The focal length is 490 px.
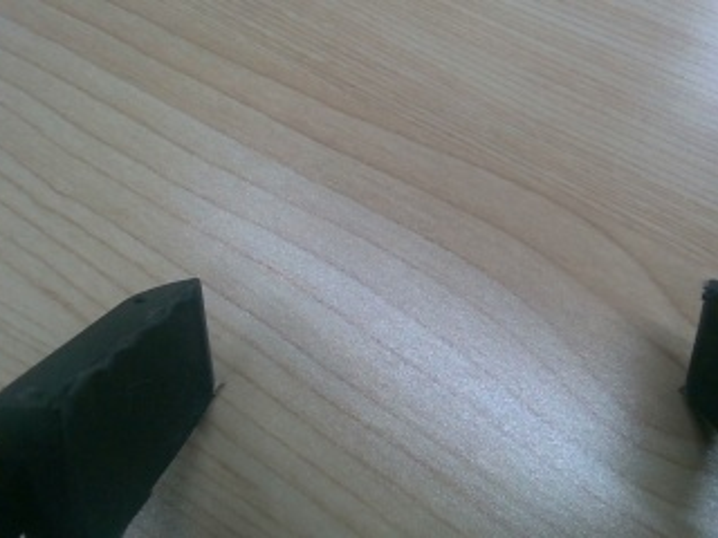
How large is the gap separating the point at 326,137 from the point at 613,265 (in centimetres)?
7.6

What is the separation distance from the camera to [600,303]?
9.9cm

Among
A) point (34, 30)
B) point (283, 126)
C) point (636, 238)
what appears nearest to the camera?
point (636, 238)

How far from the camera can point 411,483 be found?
0.09 meters

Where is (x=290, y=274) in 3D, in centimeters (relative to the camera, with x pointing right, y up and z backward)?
(-1.5, -0.1, -10.9)

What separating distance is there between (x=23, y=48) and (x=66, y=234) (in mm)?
70

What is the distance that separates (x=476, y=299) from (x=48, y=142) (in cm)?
11.5

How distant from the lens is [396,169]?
0.391 feet

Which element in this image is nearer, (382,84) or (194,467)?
(194,467)

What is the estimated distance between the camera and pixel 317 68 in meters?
0.14

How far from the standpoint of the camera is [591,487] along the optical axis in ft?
0.28

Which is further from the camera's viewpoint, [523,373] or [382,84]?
[382,84]

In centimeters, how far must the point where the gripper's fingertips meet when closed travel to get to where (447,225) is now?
1.7

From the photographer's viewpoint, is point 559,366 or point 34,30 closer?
point 559,366

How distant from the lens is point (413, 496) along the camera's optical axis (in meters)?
0.09

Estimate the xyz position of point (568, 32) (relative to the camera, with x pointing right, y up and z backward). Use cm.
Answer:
(6.1, 6.9, -13.6)

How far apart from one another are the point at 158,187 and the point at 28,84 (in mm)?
56

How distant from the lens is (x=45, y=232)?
0.12m

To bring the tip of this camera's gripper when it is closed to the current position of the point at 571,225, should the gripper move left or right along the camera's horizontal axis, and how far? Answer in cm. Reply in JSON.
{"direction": "right", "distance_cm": 2.9}

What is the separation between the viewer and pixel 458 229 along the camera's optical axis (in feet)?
0.36

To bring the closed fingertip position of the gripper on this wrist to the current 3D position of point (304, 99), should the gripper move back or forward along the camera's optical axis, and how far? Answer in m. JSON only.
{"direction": "forward", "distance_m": 0.021}

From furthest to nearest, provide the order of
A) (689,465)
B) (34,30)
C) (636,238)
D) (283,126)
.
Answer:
1. (34,30)
2. (283,126)
3. (636,238)
4. (689,465)

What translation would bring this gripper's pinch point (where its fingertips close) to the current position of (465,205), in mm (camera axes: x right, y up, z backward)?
(6, 21, -2)

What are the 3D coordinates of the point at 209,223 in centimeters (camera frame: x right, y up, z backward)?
(-3.4, 1.1, -11.7)

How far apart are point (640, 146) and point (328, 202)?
0.08 meters

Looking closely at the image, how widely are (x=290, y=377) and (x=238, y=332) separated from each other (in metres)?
0.01

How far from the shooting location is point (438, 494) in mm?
87
